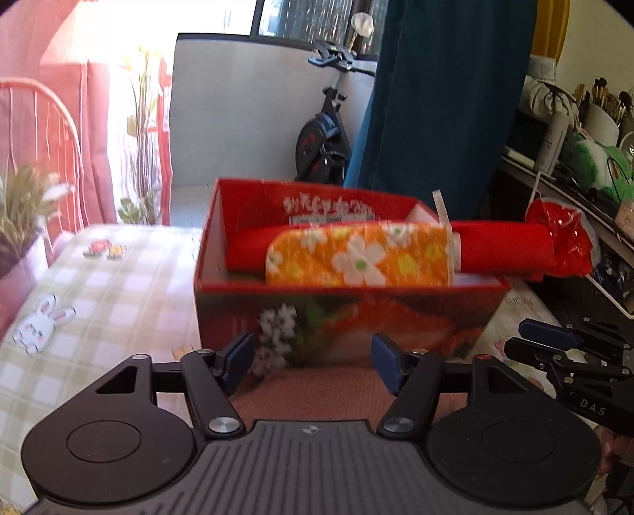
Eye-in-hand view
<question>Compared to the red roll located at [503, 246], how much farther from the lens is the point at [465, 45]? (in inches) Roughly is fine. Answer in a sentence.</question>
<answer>Taking the red roll located at [503, 246] as the reference, the point at [465, 45] is farther away by 3 in.</answer>
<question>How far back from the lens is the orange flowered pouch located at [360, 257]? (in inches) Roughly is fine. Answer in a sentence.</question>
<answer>The distance between the lens and the orange flowered pouch located at [360, 257] is 12 in.</answer>
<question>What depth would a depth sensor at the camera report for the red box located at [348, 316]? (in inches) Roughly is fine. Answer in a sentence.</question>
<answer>Looking through the camera, the red box located at [348, 316] is about 9 in away.</answer>
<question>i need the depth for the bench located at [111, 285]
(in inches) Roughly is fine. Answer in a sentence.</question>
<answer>Looking through the camera, the bench located at [111, 285] is about 13 in away.</answer>
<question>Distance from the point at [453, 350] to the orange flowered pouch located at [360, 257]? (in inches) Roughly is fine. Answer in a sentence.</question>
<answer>The distance separating the orange flowered pouch located at [360, 257] and the point at [453, 350] is roughly 6 in.</answer>
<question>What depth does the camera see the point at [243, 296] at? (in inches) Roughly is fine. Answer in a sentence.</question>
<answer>The z-distance from the camera to the point at [243, 296] is 8 in.</answer>
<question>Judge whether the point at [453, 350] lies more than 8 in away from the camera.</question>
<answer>Yep.</answer>
